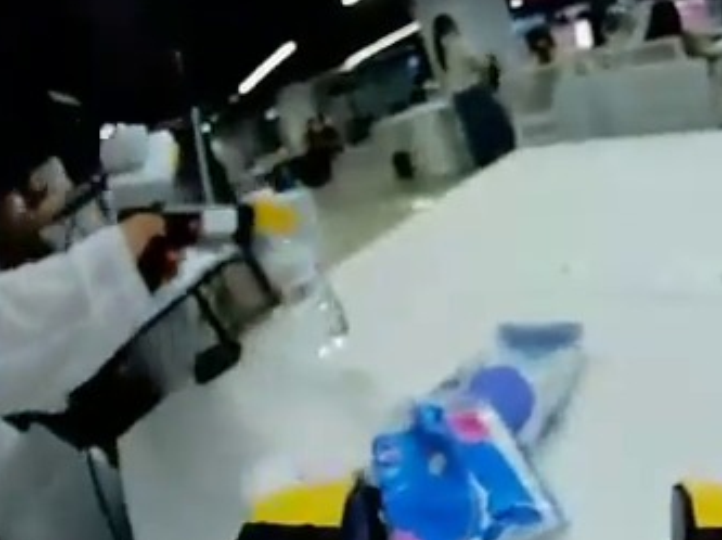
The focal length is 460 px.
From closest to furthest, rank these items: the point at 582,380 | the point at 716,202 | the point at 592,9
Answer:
the point at 582,380 → the point at 716,202 → the point at 592,9

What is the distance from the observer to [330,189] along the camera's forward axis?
4853mm

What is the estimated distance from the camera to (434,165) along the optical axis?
451.2 centimetres

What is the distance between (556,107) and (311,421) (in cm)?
106.3

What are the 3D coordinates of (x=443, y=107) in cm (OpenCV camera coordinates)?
(72.3, -156.0, 417.3)

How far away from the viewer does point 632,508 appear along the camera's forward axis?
219mm

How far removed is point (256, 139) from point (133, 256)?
4.831 metres

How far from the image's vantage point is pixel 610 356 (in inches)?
13.68

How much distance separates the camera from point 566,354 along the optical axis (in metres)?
0.356

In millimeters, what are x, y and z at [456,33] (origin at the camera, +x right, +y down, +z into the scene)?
(669, -1962, 3405)

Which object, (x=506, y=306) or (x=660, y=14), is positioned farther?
(x=660, y=14)

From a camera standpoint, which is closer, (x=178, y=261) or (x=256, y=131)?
(x=178, y=261)

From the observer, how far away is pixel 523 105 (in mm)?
2737

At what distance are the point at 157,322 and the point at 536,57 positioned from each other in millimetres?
2812

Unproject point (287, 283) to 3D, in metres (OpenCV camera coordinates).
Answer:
(-0.072, 0.012, 0.443)

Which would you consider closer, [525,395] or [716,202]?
[525,395]

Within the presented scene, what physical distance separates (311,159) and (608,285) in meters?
4.748

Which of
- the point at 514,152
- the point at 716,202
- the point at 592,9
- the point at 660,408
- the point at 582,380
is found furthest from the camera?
the point at 592,9

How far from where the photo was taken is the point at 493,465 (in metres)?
0.284

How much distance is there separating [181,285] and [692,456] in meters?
0.758

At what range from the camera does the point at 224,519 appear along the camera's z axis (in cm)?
40.1

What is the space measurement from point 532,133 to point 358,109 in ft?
8.000

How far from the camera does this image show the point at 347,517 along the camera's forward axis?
90mm
